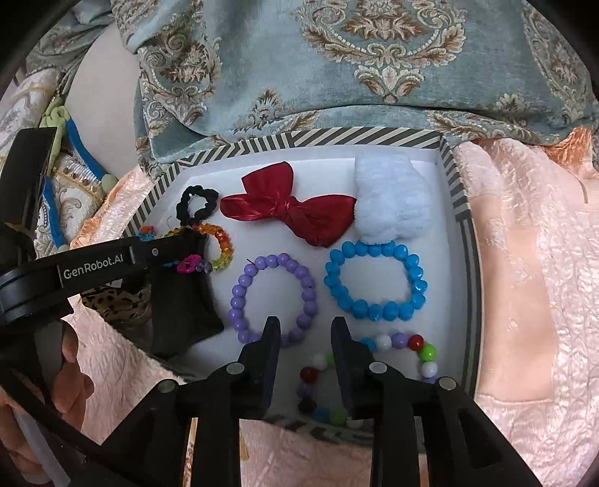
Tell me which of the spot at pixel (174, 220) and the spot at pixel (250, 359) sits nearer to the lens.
spot at pixel (250, 359)

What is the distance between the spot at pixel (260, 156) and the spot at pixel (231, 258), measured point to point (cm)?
12.9

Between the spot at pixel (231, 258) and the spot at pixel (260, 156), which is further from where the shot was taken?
spot at pixel (260, 156)

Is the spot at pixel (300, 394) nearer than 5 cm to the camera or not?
no

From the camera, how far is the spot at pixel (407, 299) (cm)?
12.7

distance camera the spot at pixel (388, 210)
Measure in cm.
12.4

